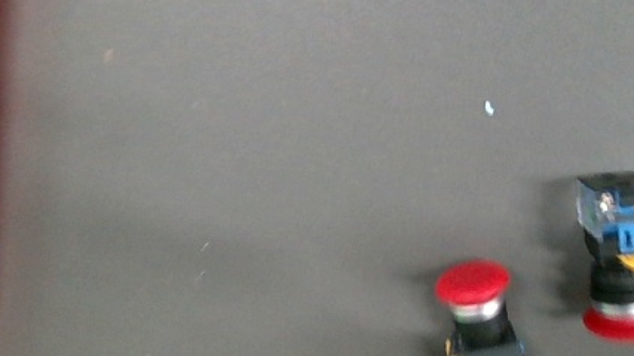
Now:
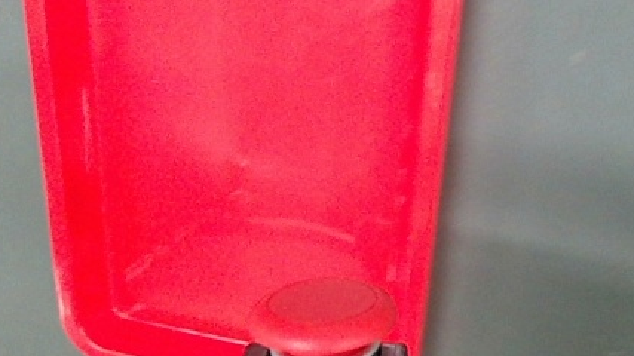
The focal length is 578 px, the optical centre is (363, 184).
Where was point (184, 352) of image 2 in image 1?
out of view
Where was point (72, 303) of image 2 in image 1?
out of view
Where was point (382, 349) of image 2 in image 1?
on the gripper
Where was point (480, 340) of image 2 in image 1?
[28, 352]
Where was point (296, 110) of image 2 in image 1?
out of view
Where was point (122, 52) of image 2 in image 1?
out of view
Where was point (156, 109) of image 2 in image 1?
out of view
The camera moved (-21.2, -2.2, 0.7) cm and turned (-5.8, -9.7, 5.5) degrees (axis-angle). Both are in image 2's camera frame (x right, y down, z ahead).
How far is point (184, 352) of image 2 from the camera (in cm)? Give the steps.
Same point in image 1: out of view, so can't triangulate
Depth by eye ≈ 42.4 cm
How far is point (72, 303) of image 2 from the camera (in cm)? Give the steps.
Same point in image 1: out of view, so can't triangulate
Depth by eye ≈ 42.3 cm
